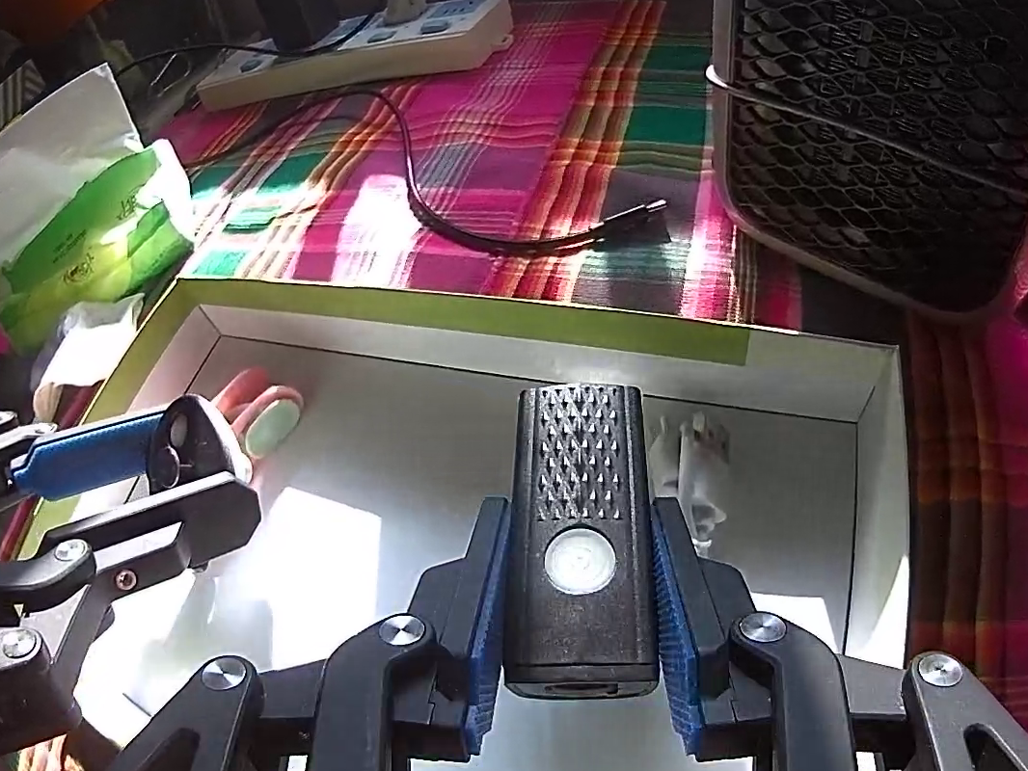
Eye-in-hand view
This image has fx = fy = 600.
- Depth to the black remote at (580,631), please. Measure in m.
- 0.097 meters.
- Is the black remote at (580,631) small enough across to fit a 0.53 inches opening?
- No.
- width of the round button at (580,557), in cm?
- 1.3 centimeters.
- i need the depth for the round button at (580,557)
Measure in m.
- 0.105 meters.
